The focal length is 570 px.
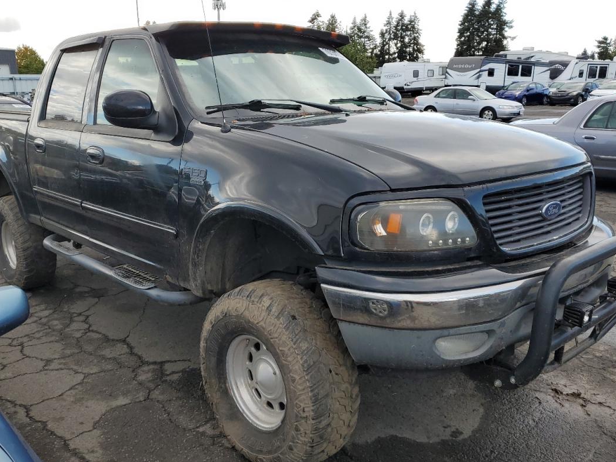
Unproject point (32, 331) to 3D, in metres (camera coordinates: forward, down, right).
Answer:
(4.07, 0.73, -2.02)

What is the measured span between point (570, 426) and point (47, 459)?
2.59m

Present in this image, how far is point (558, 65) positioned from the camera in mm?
43465

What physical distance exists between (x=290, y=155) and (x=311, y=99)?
3.29 ft

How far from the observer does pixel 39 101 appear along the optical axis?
4182mm

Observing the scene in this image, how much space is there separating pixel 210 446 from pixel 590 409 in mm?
2023

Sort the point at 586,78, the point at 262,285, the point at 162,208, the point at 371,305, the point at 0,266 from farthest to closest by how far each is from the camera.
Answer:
the point at 586,78 > the point at 0,266 > the point at 162,208 > the point at 262,285 > the point at 371,305

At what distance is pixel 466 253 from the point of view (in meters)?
2.17

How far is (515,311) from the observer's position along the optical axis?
2143mm

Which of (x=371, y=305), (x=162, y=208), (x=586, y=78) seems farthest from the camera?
(x=586, y=78)

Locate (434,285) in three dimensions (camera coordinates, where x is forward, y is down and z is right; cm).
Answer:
(204, 20, 45)

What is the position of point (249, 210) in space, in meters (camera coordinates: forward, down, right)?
(2.40, -0.09, -0.25)

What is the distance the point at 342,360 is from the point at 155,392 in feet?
4.75

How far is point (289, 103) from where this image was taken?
311 centimetres

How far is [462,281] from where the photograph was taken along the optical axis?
6.79 ft

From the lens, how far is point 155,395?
319 centimetres

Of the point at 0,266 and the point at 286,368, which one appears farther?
the point at 0,266

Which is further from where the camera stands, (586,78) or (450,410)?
(586,78)

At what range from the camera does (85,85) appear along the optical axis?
12.1ft

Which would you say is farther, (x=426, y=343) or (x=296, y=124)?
(x=296, y=124)

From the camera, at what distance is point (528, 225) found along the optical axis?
2.37 meters

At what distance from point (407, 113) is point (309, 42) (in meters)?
0.90

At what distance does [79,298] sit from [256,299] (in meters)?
2.94
